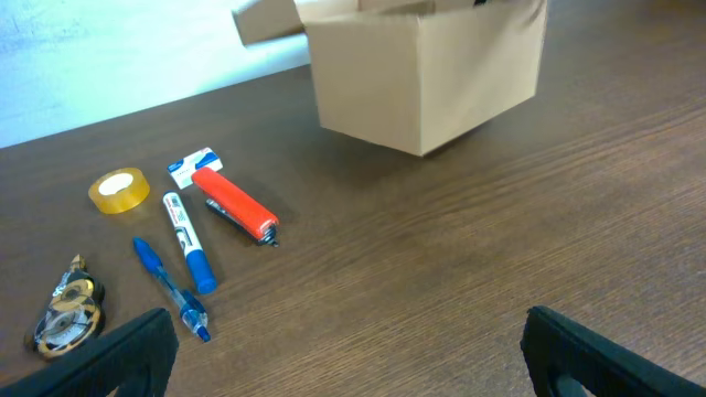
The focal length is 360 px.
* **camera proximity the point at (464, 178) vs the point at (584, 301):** The point at (584, 301)
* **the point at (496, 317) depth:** 24.5 cm
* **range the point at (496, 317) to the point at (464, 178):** 14.9 cm
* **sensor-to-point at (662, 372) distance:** 6.1 cm
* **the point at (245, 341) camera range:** 25.1 cm
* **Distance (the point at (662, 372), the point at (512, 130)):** 38.1 cm
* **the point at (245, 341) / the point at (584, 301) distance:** 23.8 cm
